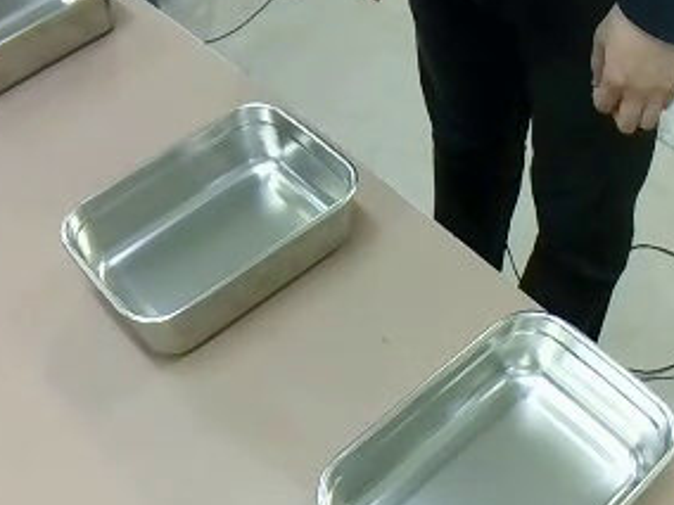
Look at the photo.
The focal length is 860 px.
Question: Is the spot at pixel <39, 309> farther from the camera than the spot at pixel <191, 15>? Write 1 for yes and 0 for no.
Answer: 0

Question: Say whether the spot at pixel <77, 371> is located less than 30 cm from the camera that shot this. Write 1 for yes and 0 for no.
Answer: 0

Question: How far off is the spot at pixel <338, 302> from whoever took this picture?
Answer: Around 58.1 cm.

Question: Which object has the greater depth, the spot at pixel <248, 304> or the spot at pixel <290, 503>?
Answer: The spot at pixel <248, 304>, by depth.

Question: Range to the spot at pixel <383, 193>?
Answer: The camera is 63.9 cm from the spot at pixel <383, 193>.

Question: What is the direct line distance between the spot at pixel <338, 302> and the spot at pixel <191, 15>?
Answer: My estimate is 195.4 cm.

